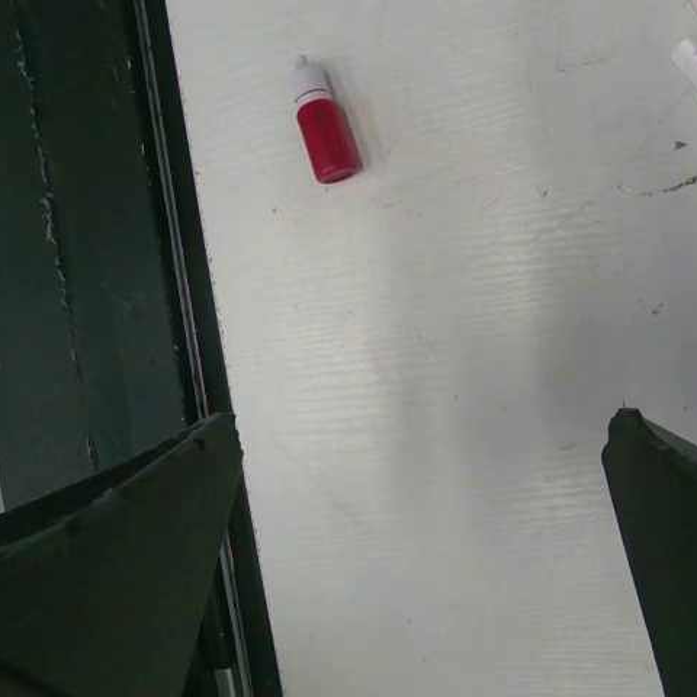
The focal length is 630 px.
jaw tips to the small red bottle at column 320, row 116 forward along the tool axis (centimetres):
18.2
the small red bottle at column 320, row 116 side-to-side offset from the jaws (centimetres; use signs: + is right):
-4.7
